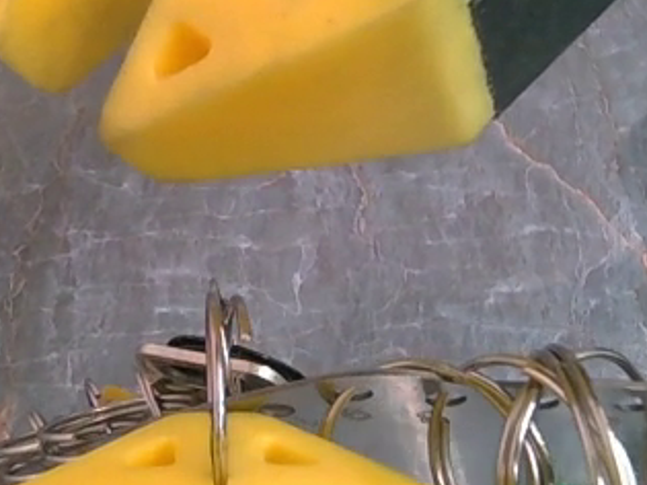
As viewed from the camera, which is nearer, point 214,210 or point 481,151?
point 214,210

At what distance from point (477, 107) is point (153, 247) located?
0.196 m

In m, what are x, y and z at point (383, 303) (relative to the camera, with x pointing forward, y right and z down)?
(0.268, 0.018, 0.019)

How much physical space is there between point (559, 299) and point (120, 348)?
0.143 meters

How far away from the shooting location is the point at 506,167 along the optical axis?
0.302 metres

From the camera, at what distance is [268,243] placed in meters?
0.272

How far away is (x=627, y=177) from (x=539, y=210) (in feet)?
0.126

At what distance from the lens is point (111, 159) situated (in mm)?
279

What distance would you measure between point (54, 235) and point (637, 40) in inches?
9.72

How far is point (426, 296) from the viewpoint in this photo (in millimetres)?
272

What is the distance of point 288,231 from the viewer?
0.276 meters

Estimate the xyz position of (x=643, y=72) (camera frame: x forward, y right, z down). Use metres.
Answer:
(0.335, 0.126, -0.068)

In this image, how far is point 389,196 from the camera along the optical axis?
0.289 meters

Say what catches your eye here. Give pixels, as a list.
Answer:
- keyring [216, 381]

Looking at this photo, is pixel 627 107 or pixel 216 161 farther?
pixel 627 107

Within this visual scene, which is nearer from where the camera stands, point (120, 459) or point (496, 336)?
point (120, 459)

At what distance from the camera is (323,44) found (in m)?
0.068

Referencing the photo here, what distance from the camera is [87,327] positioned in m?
0.248
